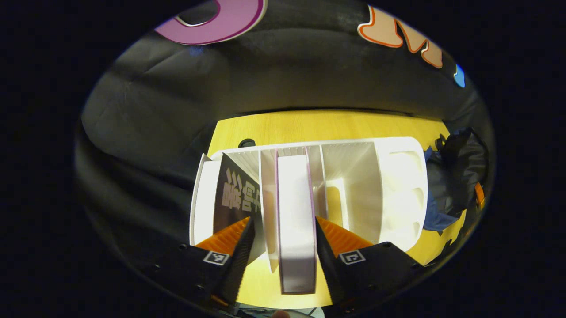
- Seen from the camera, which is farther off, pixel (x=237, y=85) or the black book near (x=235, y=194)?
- I think pixel (x=237, y=85).
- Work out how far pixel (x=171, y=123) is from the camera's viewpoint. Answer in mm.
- Estimated at 350 mm.
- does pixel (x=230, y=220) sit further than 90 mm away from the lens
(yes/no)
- Yes.
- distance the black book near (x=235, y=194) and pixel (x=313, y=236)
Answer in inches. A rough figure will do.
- About 4 in, straight-line.
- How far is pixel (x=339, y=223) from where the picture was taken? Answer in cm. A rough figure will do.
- Maybe 28 cm.
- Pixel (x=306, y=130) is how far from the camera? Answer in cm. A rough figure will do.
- 38 cm.
